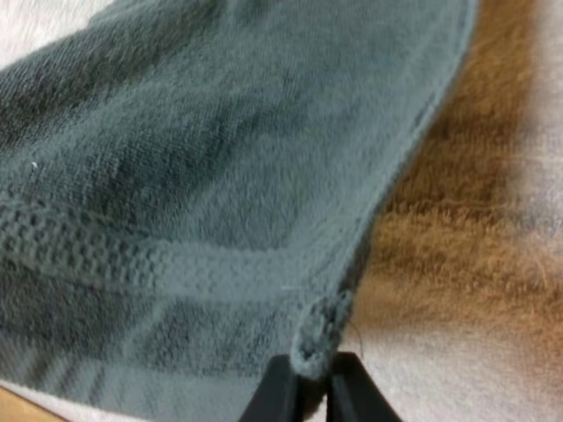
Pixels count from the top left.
How far does the camera sit from the spot at (x=522, y=234)? [centimetres] Number only. 23.2
What distance is the spot at (x=81, y=91) from the camera at? [centimetres] Number only. 21.1
Checking: how far is the spot at (x=453, y=352) from my camera right now? [centimetres] Number only. 24.8
Which is the closer of the two, the spot at (x=330, y=82) or the spot at (x=486, y=228)? spot at (x=330, y=82)
Estimate the camera's range to the spot at (x=471, y=299). [centimetres] Number only. 24.3
